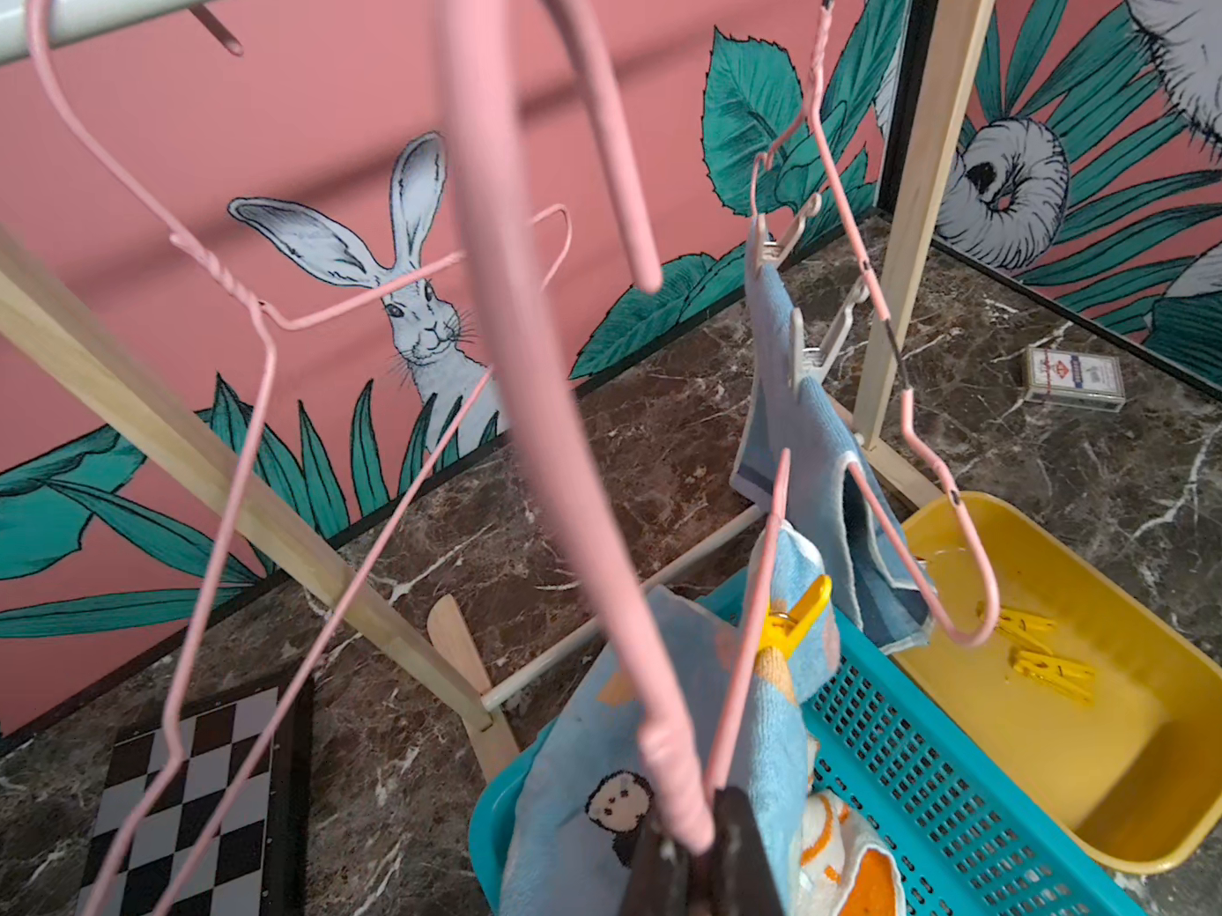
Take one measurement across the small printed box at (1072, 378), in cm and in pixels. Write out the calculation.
True span ≈ 9.5 cm
Edges: (1025, 372), (1122, 385)
Apparent span = √((1122 − 1025)² + (385 − 372)²) = 98 px
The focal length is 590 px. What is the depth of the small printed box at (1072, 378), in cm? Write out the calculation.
Distance = focal length × true span ÷ apparent span = 590 × 9.5 ÷ 98 = 57.2 cm
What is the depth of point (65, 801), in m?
0.48
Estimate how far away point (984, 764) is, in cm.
33.5
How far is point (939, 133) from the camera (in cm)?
36.3
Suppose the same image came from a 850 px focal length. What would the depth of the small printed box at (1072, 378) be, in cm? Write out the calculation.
Distance = focal length × true span ÷ apparent span = 850 × 9.5 ÷ 98 = 82.4 cm
